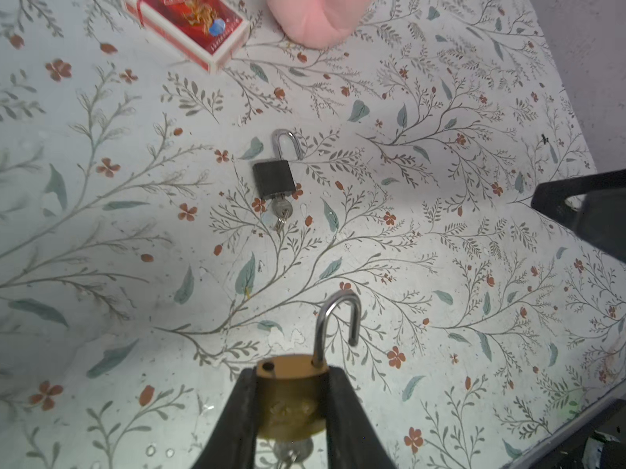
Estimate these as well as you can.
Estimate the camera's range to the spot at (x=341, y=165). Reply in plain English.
Maybe 0.266 m.
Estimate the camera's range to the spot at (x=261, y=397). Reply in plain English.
Maybe 0.084 m.
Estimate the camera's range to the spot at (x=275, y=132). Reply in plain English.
Maybe 0.243 m.
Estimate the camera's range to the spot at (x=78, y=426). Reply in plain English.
Maybe 0.148 m.
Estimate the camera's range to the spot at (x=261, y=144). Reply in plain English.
Maybe 0.235 m.
